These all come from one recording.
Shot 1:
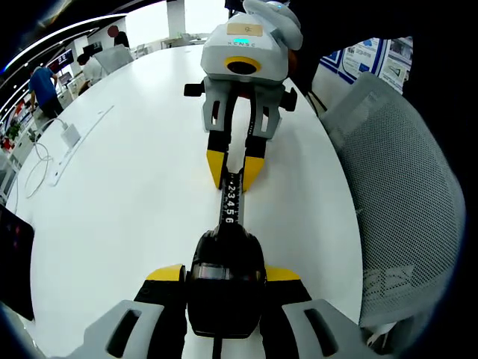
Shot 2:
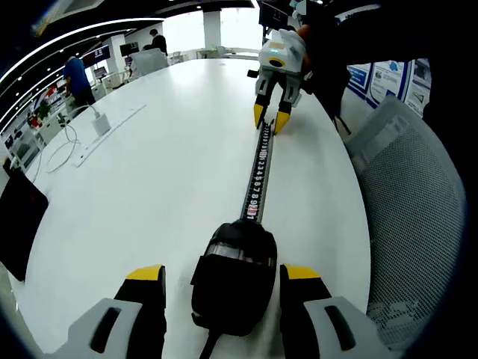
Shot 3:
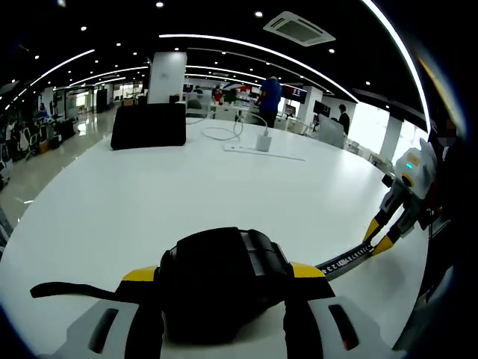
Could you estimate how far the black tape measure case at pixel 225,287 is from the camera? approx. 6.1 centimeters
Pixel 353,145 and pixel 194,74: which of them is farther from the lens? pixel 194,74
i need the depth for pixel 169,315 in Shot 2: approx. 11.4 centimeters
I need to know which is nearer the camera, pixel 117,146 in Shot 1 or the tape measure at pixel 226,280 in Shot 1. the tape measure at pixel 226,280 in Shot 1
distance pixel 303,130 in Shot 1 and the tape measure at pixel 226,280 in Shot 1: approx. 31.1 centimeters
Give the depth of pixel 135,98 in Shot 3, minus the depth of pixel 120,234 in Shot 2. 399.9 centimeters
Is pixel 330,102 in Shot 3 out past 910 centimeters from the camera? no
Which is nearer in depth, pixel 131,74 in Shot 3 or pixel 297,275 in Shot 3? pixel 297,275 in Shot 3
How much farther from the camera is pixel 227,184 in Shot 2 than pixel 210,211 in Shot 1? 3.3 centimeters
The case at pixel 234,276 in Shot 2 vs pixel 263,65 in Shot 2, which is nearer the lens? the case at pixel 234,276 in Shot 2
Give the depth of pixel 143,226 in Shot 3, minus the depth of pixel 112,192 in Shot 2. -3.1 centimeters
